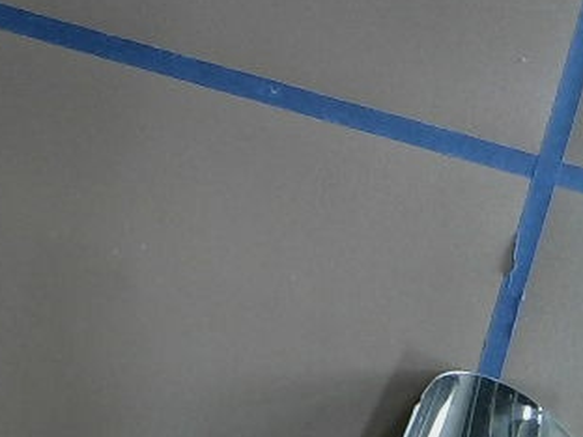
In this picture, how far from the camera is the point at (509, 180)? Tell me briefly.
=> 0.369 m, roughly.
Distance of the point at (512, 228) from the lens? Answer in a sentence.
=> The camera is 0.371 m from the point at (512, 228).
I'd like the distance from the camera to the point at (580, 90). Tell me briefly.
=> Estimated at 0.370 m.
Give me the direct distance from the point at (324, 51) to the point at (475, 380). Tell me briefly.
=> Roughly 0.148 m in a straight line.
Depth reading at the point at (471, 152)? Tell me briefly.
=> Estimated at 0.365 m.
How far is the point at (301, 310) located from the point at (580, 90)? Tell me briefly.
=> Straight line: 0.148 m.
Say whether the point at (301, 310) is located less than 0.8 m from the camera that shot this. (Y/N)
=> Y
